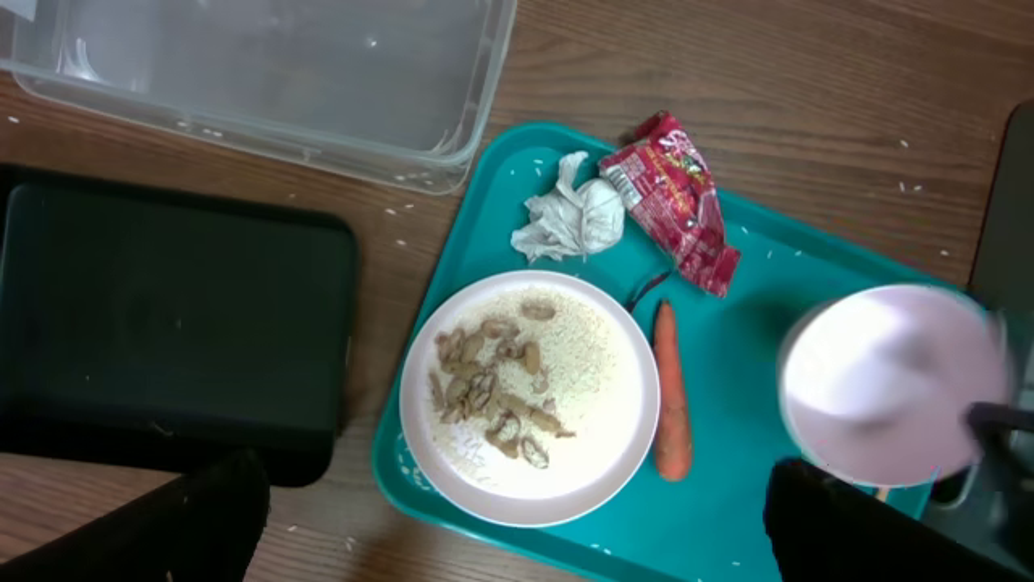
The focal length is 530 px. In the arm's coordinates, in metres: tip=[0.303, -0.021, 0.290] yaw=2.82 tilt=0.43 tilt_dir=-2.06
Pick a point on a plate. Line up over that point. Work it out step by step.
Plate: pixel (546, 510)
Spot straight below the gripper: (488, 324)
Gap right in the picture ≈ 0.044 m
Gap up in the picture ≈ -0.137 m
Picture right, in the arm's axes = (cos(yaw), sin(yaw)) = (cos(2.82), sin(2.82)) = (-0.949, 0.316)
Picture up, in the arm's axes = (-sin(yaw), cos(yaw)) = (-0.316, -0.949)
Move = gap right × picture right + gap up × picture up = 0.044 × (-0.949, 0.316) + (-0.137) × (-0.316, -0.949) = (0.002, 0.144) m
Goal = tip + move = (0.303, -0.021) + (0.002, 0.144) = (0.305, 0.123) m
Length of the move = √(0.002² + 0.144²) = 0.144 m
Already lined up (within 0.02 m)? 0.144 ≥ 0.02, so no
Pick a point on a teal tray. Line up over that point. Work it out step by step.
Teal tray: pixel (676, 531)
Spot straight below the gripper: (488, 324)
Gap right in the picture ≈ 0.147 m
Gap up in the picture ≈ -0.162 m
Picture right, in the arm's axes = (cos(yaw), sin(yaw)) = (cos(2.82), sin(2.82)) = (-0.949, 0.316)
Picture up, in the arm's axes = (-sin(yaw), cos(yaw)) = (-0.316, -0.949)
Move = gap right × picture right + gap up × picture up = 0.147 × (-0.949, 0.316) + (-0.162) × (-0.316, -0.949) = (-0.088, 0.200) m
Goal = tip + move = (0.303, -0.021) + (-0.088, 0.200) = (0.215, 0.179) m
Length of the move = √((-0.088)² + 0.200²) = 0.219 m
Already lined up (within 0.02 m)? 0.219 ≥ 0.02, so no
